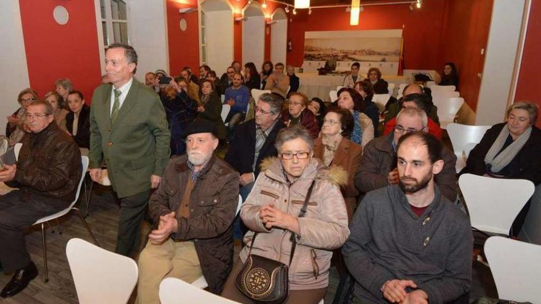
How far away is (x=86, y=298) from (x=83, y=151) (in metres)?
3.03

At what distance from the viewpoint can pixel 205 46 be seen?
35.8 feet

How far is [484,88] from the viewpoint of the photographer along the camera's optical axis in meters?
6.29

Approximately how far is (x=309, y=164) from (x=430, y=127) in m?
1.66

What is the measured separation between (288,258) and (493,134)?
2750 mm

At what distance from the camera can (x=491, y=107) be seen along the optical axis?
632 cm

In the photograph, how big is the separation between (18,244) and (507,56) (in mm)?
7277

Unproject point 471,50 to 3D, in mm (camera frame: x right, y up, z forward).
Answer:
(4497, 2287, 7898)

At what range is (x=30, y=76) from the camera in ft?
18.4

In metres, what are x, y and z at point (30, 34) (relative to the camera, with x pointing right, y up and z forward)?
(-3.76, 1.84, 5.52)

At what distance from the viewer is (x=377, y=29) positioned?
1462 cm

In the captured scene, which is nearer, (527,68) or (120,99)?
(120,99)

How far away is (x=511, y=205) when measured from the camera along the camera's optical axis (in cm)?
277

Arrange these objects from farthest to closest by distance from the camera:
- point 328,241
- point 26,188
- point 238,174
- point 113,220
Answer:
point 113,220 → point 26,188 → point 238,174 → point 328,241

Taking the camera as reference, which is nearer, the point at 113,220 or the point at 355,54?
the point at 113,220

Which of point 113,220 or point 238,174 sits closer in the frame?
point 238,174

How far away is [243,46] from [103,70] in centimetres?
773

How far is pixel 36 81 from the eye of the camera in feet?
18.8

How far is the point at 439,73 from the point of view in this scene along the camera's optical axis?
13.0 meters

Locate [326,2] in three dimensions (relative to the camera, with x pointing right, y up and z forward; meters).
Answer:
(2.23, 6.02, 14.16)

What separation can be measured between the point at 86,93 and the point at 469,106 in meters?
7.80

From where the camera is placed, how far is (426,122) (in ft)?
8.97

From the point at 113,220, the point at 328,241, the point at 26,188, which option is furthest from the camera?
the point at 113,220
